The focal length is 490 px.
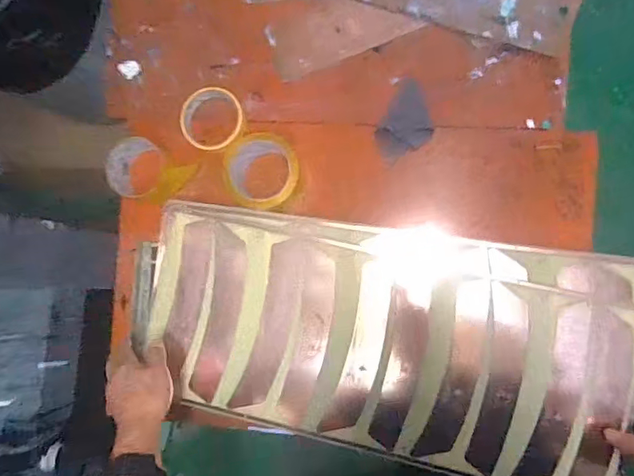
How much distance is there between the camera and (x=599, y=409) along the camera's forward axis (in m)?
0.574

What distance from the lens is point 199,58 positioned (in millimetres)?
741

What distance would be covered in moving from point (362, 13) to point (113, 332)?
571 mm

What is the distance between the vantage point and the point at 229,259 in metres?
0.658

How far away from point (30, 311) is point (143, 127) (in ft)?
1.010

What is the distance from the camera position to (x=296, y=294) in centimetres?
64.5

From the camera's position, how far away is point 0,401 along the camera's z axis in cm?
56.5

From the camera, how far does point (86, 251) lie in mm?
662

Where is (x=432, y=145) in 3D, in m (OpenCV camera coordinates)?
(0.158, -0.124, 0.677)

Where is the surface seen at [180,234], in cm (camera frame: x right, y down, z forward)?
(-18.2, -0.3, 66.7)

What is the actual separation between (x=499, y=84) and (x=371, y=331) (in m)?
0.368

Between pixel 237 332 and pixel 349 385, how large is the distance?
16.3 cm

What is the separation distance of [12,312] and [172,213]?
21.9 centimetres

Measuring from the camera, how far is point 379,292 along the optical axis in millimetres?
624

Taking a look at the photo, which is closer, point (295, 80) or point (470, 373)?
point (470, 373)

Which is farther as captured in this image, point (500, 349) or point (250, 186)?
point (250, 186)

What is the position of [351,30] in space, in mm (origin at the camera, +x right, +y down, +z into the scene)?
(48, -282, 700)

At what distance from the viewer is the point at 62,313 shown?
24.48 inches

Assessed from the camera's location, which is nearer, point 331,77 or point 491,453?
point 491,453

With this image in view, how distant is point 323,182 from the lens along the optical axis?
70.1cm

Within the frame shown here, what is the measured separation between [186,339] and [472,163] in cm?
45.2
